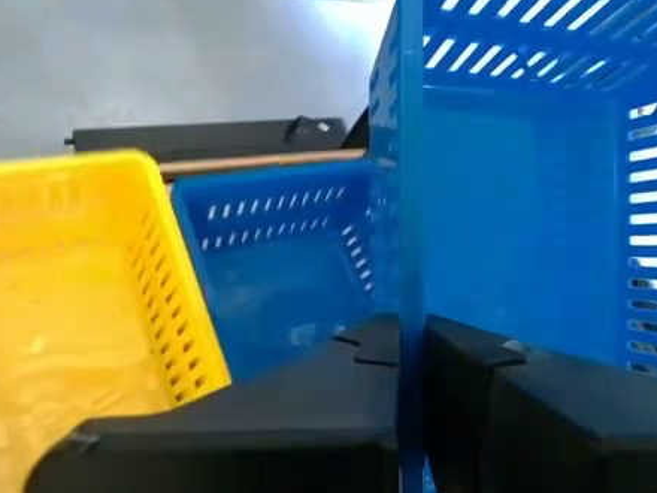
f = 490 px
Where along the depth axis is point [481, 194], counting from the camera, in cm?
18.5
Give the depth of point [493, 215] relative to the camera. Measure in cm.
18.6
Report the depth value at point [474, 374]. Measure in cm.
6.6
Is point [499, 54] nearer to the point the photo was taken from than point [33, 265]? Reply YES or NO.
YES
